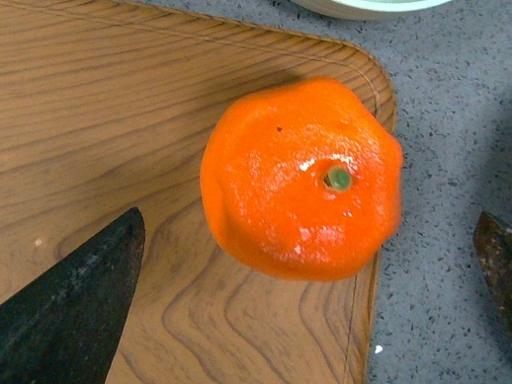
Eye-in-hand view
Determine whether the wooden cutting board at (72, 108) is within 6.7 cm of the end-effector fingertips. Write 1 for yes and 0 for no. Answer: 0
